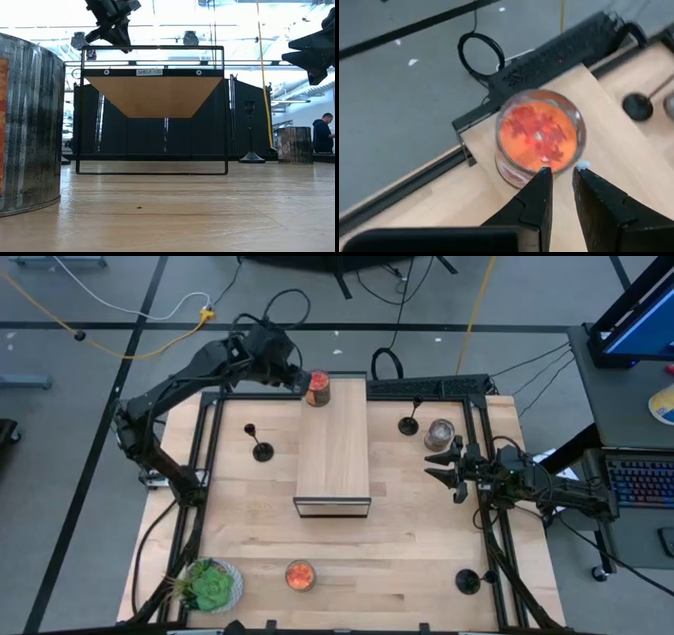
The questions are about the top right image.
Query: What advance is still needed to bring the fingertips level with the red jar at <539, 138>?
Result: Roughly 79 mm.
Query: Which way to the red jar at <539, 138> from the tool tip, left or right?
Result: Left.
